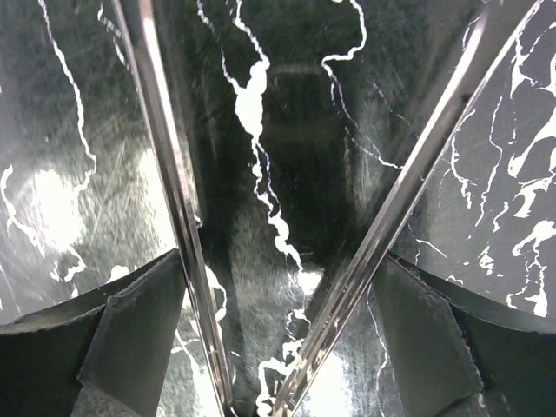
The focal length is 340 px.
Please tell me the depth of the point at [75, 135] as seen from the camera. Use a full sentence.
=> The camera sees the point at [75, 135] at a depth of 13.7 cm.
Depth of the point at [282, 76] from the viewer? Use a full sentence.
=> From the lens, the point at [282, 76] is about 12.9 cm away.
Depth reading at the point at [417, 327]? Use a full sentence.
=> Looking through the camera, the point at [417, 327] is about 10.0 cm away.
